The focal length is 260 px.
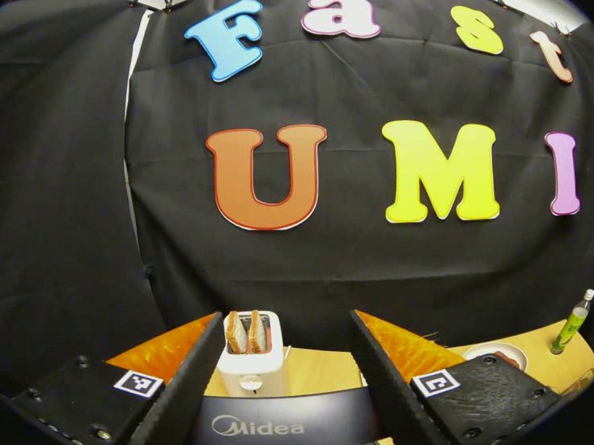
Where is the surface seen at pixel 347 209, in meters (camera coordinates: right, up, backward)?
(0.121, 0.035, -0.602)

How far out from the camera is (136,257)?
66.5cm

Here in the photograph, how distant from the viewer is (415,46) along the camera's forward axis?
1.599ft

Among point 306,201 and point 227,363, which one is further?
point 306,201

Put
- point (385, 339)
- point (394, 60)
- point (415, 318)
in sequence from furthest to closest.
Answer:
point (415, 318), point (394, 60), point (385, 339)

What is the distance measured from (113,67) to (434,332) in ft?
4.435

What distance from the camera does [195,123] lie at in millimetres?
617

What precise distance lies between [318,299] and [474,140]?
633 millimetres

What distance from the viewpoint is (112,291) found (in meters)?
0.587

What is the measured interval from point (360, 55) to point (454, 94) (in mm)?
277

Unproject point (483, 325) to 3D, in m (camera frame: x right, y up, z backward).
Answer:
(0.584, -0.373, -0.582)

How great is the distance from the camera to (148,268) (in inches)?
27.14

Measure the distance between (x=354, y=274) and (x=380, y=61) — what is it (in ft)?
2.093

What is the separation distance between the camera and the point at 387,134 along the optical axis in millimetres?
560

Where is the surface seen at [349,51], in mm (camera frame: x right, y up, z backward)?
(141, 511, -526)

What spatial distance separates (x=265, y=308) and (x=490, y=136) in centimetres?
81.4

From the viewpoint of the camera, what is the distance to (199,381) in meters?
0.093

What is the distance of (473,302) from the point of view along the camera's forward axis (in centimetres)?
58.2

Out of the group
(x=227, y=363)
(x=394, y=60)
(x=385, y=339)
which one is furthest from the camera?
(x=394, y=60)

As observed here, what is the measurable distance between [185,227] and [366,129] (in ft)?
1.798

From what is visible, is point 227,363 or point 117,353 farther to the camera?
point 117,353

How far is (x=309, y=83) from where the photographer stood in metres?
0.563
